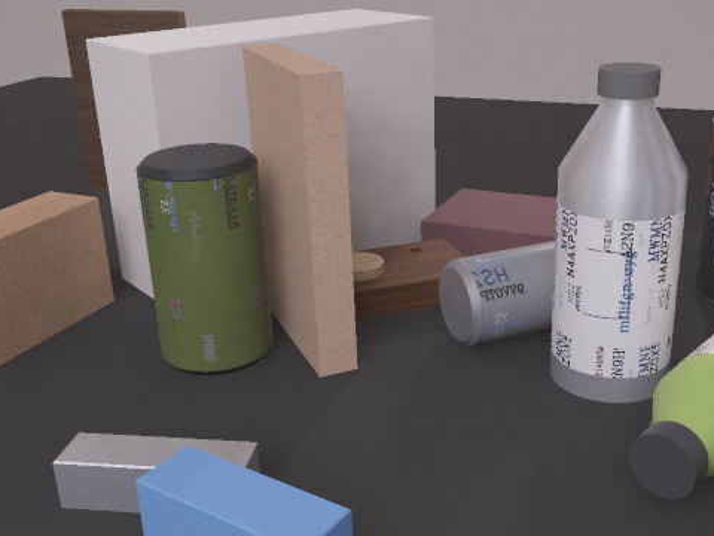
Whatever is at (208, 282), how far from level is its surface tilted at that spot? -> Approx. 90°.
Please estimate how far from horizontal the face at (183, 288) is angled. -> Approx. 90°.
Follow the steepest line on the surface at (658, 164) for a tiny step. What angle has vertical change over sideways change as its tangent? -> Approx. 60°.
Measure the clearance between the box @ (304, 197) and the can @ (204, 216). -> Approx. 1.2 centimeters.
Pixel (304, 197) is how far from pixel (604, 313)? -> Approx. 16.8 centimeters.
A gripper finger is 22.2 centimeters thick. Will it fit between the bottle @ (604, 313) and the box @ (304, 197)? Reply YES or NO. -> NO.
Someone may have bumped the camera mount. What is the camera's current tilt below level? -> Approx. 22°.
